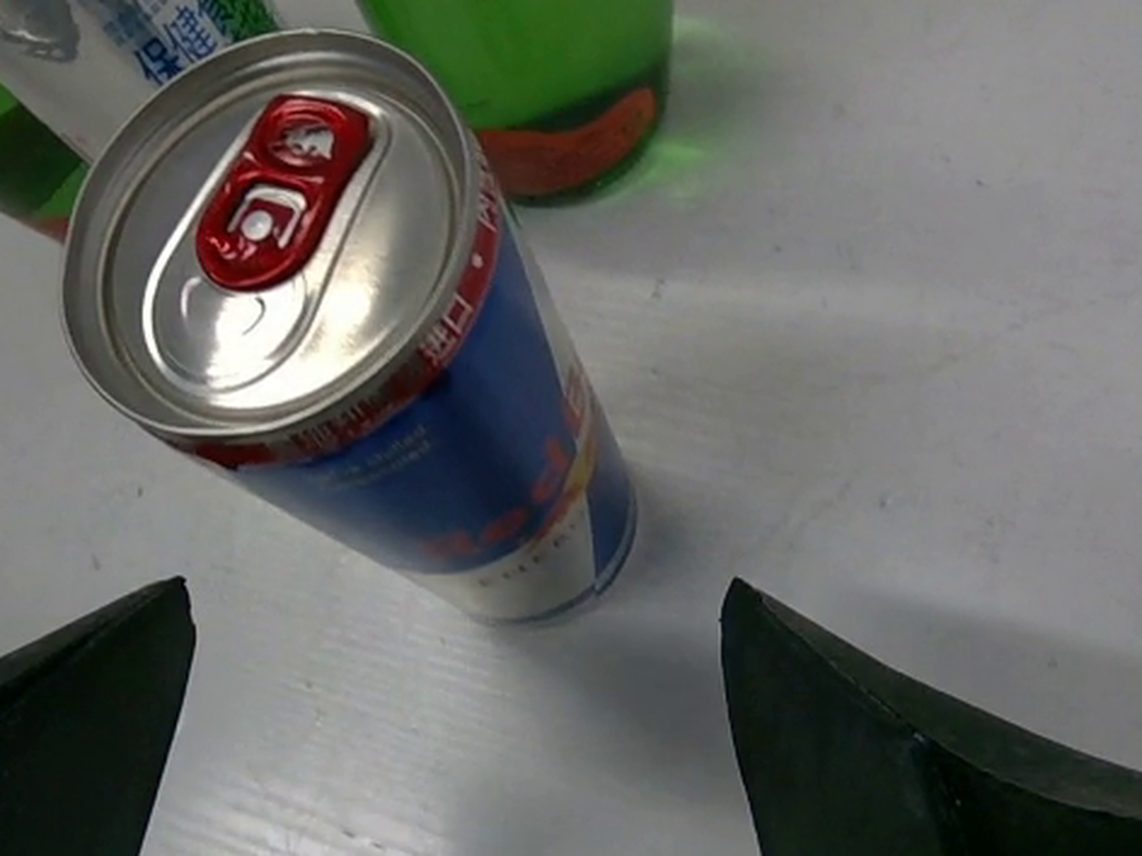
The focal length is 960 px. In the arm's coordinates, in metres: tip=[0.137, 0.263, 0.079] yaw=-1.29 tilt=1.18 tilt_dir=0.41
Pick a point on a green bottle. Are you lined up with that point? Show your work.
Green bottle: at (540, 15)
Going straight down, the gripper lands at: (566, 662)
Error right in the image ≈ 0.013 m (measured parallel to the ground, though from here the point appears left of the landing spot)
Error up in the image ≈ 0.121 m
Image right, in the arm's axes = (cos(yaw), sin(yaw)) = (cos(-1.29), sin(-1.29)) = (0.277, -0.961)
Image up, in the arm's axes = (-sin(yaw), cos(yaw)) = (0.961, 0.277)
Move = error right * image right + error up * image up = 0.013 * (0.277, -0.961) + 0.121 * (0.961, 0.277) = (0.120, 0.021) m
New position = tip + move = (0.137, 0.263) + (0.120, 0.021) = (0.257, 0.284) m
Distance to move = sqrt(0.120^2 + 0.021^2) = 0.122 m
Lined up (within 0.02 m)? 0.122 >= 0.02, so no
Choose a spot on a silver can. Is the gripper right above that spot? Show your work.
Silver can: at (83, 13)
Going straight down, the gripper lands at: (566, 662)
Error right in the image ≈ -0.052 m
Error up in the image ≈ 0.096 m
Image right, in the arm's axes = (cos(yaw), sin(yaw)) = (cos(-1.29), sin(-1.29)) = (0.277, -0.961)
Image up, in the arm's axes = (-sin(yaw), cos(yaw)) = (0.961, 0.277)
Move = error right * image right + error up * image up = -0.052 * (0.277, -0.961) + 0.096 * (0.961, 0.277) = (0.078, 0.077) m
New position = tip + move = (0.137, 0.263) + (0.078, 0.077) = (0.215, 0.340) m
Distance to move = sqrt(0.078^2 + 0.077^2) = 0.110 m
Lined up (within 0.02 m)? 0.110 >= 0.02, so no
